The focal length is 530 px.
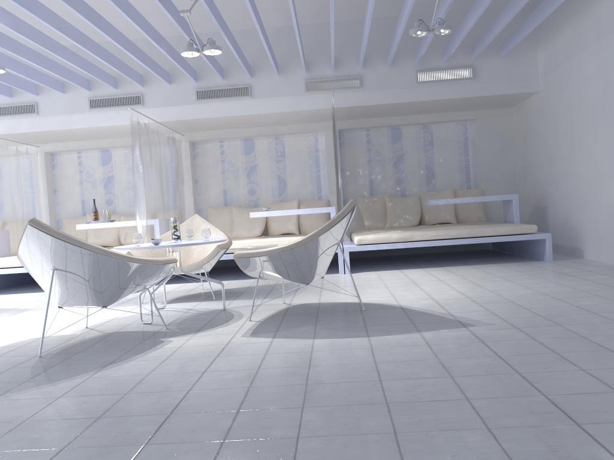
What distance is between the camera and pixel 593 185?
5399 mm

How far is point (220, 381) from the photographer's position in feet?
7.32

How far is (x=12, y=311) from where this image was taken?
4.71 metres

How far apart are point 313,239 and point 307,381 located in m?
1.31

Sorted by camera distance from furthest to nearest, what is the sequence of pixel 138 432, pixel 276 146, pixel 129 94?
pixel 276 146 > pixel 129 94 > pixel 138 432

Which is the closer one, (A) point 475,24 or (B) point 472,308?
(B) point 472,308

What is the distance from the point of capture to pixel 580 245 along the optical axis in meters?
5.78

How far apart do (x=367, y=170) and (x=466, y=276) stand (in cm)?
331

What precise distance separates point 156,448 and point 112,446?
0.15m

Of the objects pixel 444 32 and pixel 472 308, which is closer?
pixel 472 308

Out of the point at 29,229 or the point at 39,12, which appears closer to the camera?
the point at 29,229

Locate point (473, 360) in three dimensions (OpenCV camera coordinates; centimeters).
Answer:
(71, 56, 228)

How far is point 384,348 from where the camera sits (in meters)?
2.57

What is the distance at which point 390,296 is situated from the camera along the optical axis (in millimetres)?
4114

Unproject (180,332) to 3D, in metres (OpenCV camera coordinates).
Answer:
(-0.78, 0.63, 3.30)

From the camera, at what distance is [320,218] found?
7625mm

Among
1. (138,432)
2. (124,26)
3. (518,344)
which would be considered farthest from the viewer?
(124,26)

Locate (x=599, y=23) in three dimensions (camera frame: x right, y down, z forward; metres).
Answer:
(2.79, -1.97, 5.07)

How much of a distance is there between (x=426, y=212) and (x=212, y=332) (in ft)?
16.3

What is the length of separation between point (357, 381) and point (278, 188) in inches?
238

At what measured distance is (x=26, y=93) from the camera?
692 cm

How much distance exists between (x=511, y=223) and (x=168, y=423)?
5671 mm

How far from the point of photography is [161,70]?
6483mm
